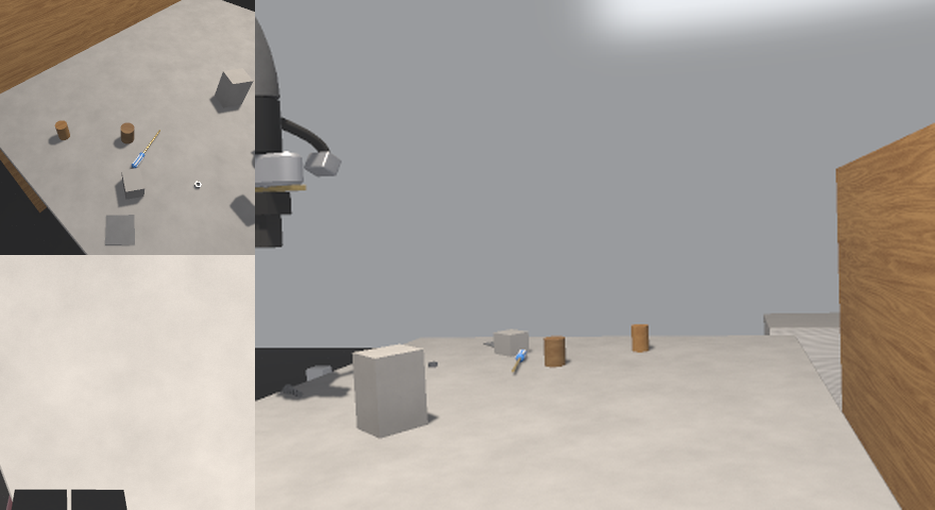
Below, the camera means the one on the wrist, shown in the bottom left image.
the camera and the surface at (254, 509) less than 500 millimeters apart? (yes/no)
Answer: yes
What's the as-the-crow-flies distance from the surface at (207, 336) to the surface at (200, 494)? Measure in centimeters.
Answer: Just about 12.6 centimeters.
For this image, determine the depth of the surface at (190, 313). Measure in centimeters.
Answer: Roughly 30.5 centimeters.
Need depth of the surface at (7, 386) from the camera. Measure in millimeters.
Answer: Depth: 313 millimeters.
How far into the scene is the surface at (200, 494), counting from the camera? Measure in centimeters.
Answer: That's 36.4 centimeters.
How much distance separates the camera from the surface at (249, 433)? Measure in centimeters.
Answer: The surface at (249, 433) sits about 34.5 centimeters away.
